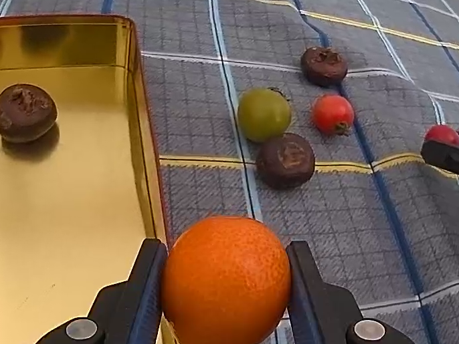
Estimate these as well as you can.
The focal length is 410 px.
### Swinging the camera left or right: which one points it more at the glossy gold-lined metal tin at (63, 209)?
Left

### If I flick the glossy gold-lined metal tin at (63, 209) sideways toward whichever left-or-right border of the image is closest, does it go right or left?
Left

